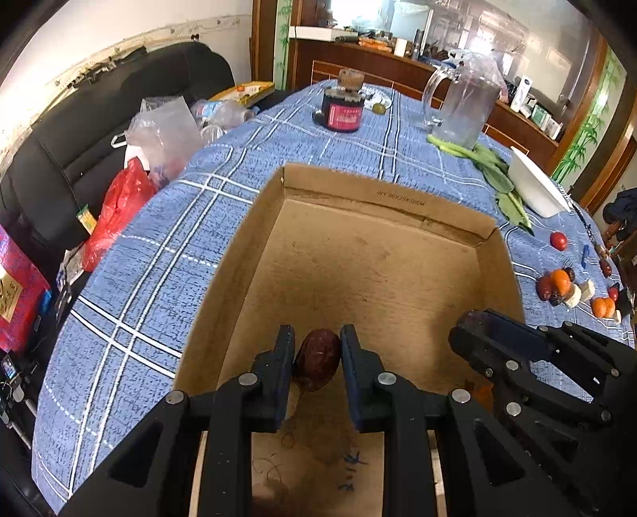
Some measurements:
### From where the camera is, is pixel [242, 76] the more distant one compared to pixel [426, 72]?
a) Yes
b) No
a

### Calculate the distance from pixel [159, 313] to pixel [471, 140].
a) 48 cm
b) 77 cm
a

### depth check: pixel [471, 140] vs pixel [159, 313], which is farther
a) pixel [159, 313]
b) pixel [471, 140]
b

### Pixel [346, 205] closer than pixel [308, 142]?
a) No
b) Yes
b

